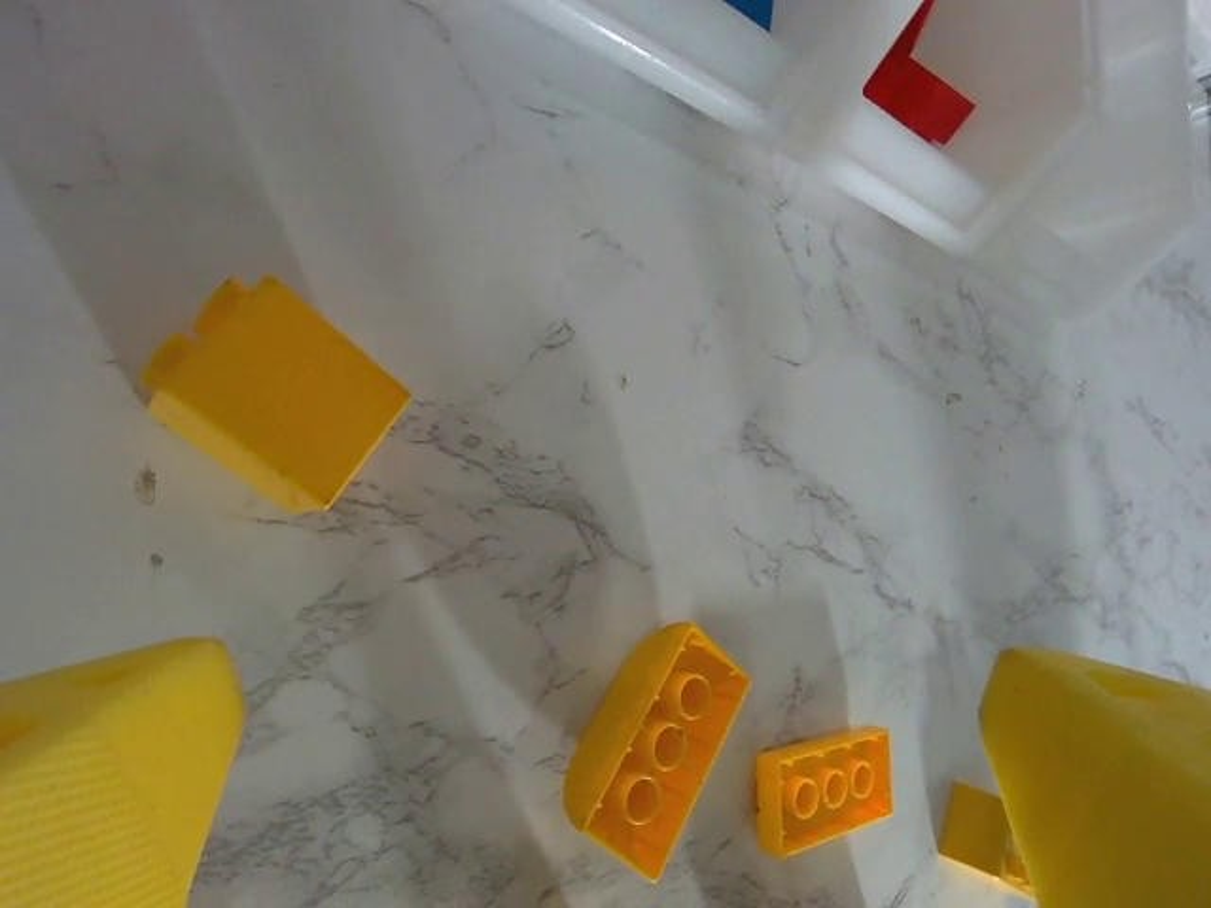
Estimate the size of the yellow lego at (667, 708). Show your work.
True size: about 6.3 cm
Opposite edges: (603, 844), (703, 633)
Size in the image = sqrt((703 - 603)^2 + (844 - 633)^2) = 233 px
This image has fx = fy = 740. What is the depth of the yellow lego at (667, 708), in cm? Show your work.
Depth = focal length * true size / size in the image = 740 * 6.3 / 233 = 20.0 cm
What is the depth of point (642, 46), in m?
0.214
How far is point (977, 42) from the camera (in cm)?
32.6
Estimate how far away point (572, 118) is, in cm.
23.6
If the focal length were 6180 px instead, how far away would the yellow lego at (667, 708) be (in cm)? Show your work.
Depth = focal length * true size / size in the image = 6180 * 6.3 / 233 = 167.1 cm
